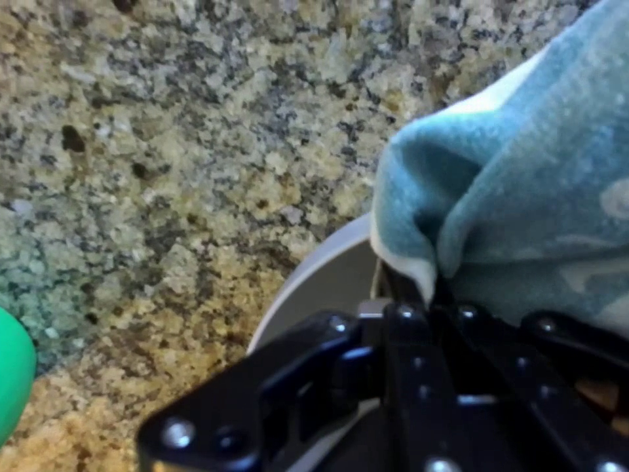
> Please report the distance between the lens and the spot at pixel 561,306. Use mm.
123
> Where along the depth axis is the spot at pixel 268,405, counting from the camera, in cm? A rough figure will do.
10
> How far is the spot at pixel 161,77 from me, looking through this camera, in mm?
191
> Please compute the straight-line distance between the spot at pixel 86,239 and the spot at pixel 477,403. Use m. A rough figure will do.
0.19
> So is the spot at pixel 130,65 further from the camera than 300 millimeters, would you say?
no
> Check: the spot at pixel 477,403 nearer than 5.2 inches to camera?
yes
